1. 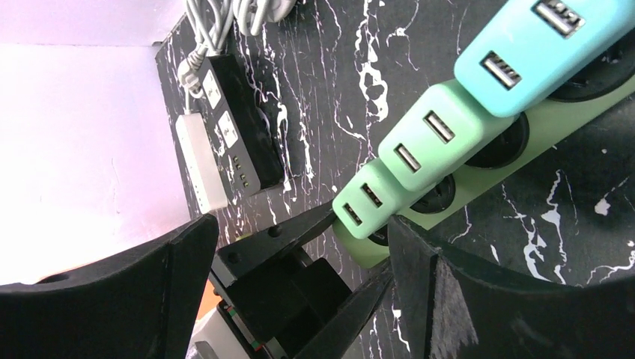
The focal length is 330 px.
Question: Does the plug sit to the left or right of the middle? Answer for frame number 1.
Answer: Right.

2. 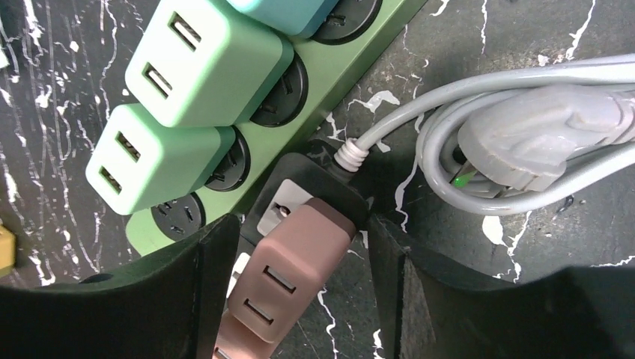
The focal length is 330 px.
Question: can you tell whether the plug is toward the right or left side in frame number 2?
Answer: Left.

